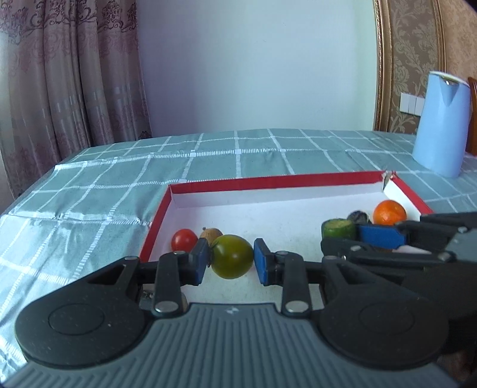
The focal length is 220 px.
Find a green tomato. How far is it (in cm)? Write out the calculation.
Position in the image: (232, 257)
Edge pixels: (232, 234), (232, 279)
Span in pixels = 279 − 234 = 45 px
True span ≈ 3.1 cm
Distance from the camera = focal length × true span / span in pixels = 220 × 3.1 / 45 = 15.2 cm
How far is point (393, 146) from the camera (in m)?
0.48
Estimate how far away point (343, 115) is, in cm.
96.9
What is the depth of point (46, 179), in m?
0.41
